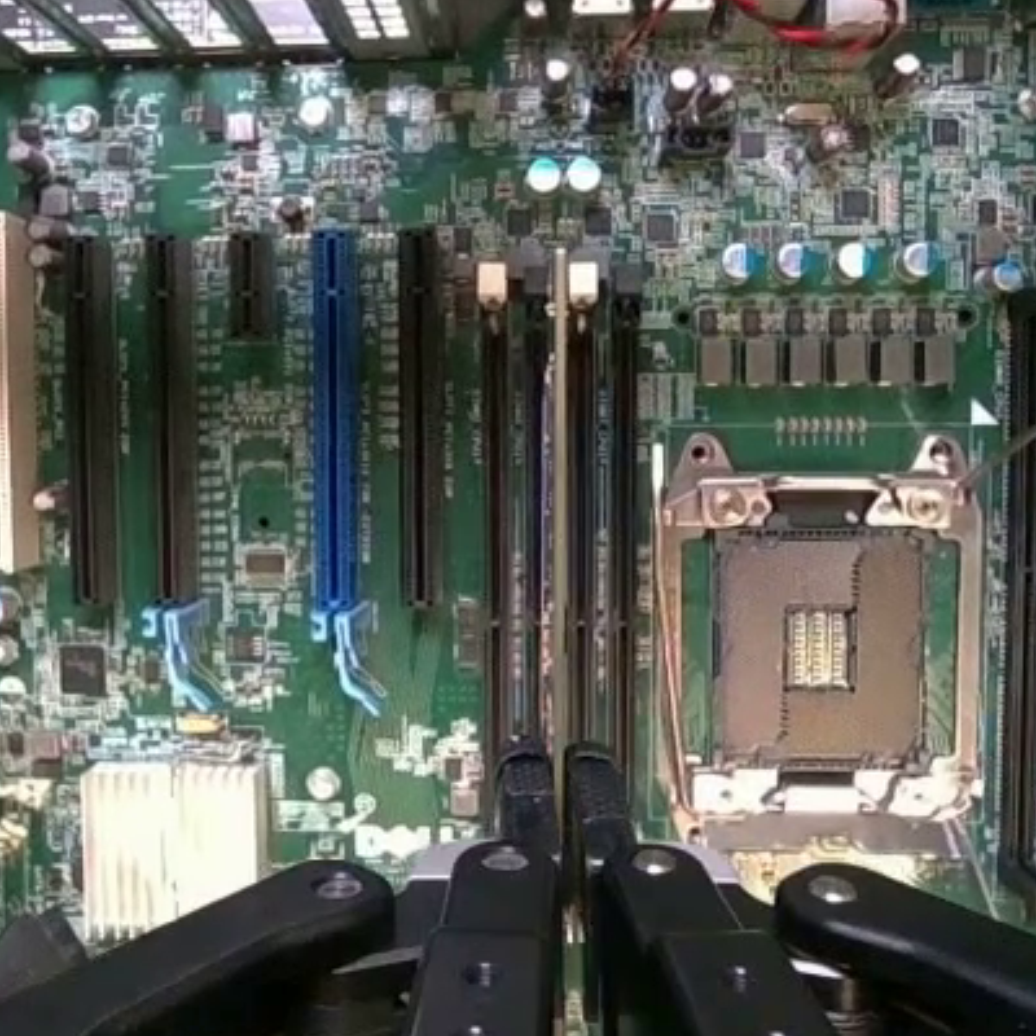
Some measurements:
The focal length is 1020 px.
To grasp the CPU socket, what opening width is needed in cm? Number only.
7.5
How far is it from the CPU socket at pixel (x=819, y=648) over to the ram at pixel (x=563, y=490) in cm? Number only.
7.3
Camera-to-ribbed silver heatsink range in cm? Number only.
24.9
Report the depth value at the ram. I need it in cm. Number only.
24.2
